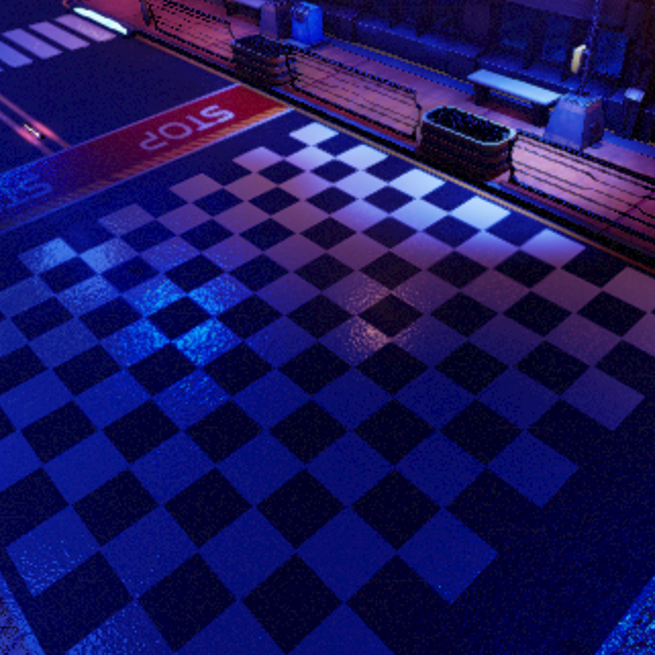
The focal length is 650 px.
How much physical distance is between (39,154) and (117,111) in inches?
110

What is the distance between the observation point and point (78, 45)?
23.0 metres

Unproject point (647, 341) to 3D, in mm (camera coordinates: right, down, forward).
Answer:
(5384, 226, 10808)

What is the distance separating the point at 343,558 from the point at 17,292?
847 centimetres

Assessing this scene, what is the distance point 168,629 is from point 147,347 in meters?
4.96

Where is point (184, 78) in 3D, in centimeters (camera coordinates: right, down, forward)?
(-444, -780, 2024)

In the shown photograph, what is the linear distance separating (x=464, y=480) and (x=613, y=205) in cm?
758

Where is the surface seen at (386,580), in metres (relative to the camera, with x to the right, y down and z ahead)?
(0.74, 3.12, 8.19)

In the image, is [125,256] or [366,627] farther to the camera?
[125,256]

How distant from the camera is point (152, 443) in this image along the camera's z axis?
998cm

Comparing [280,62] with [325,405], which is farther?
[280,62]

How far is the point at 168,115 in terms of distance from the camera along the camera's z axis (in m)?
18.4

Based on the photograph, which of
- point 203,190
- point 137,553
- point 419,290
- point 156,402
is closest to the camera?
point 137,553

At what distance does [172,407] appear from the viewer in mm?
10478

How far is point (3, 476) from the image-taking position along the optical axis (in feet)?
31.9

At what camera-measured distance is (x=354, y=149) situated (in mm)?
16252

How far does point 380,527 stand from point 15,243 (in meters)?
10.2

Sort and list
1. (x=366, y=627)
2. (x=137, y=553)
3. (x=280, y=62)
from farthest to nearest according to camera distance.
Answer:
1. (x=280, y=62)
2. (x=137, y=553)
3. (x=366, y=627)

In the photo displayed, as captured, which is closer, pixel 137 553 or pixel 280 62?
pixel 137 553

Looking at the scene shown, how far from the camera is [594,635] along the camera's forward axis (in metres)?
7.54

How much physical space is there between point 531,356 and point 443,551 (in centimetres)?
386

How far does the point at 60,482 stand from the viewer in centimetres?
959

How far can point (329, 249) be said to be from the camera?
1325cm
